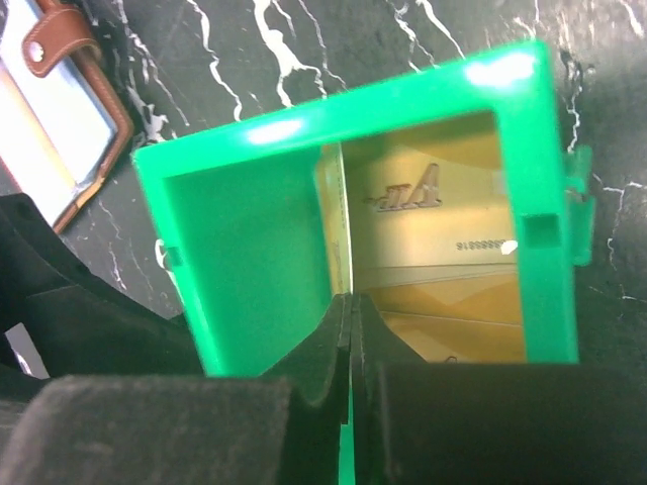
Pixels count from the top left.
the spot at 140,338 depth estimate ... 7.1 in
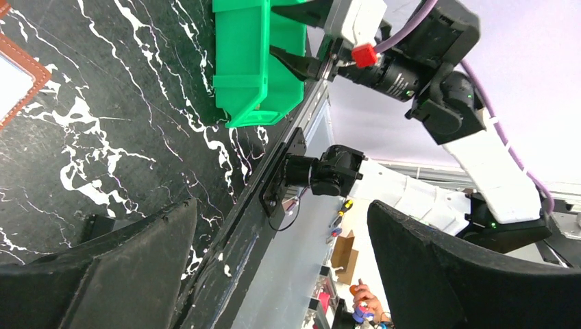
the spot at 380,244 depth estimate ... 5.0 in
